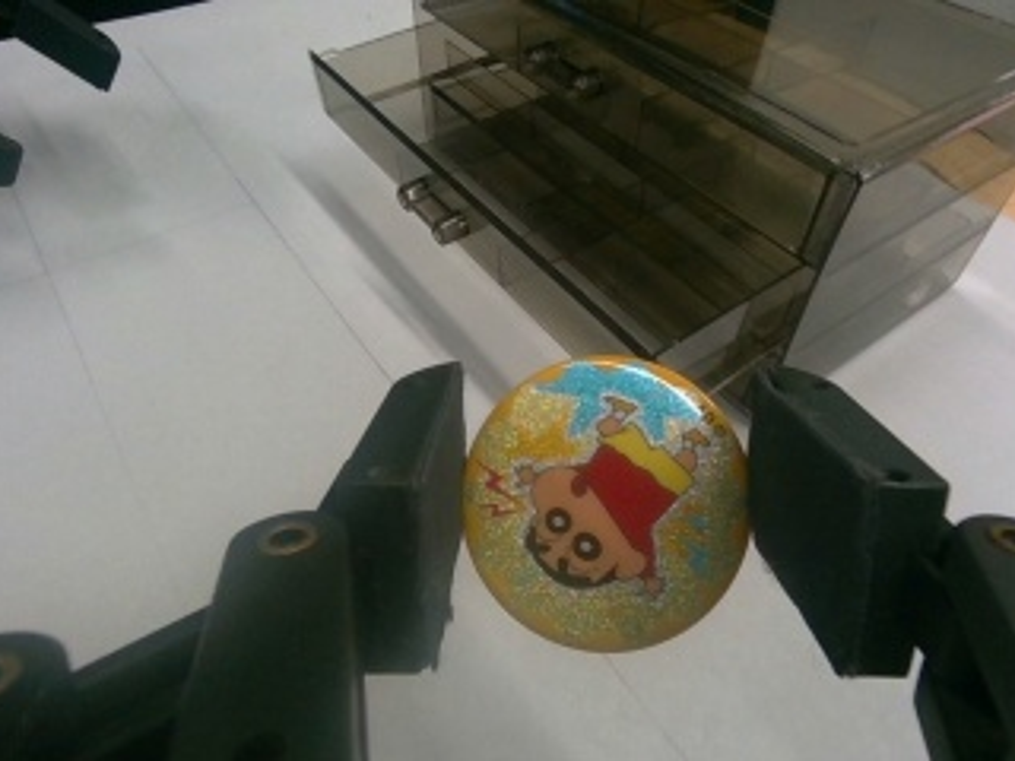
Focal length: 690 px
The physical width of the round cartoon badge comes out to 3.6 centimetres.
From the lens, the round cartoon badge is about 8.4 centimetres away.
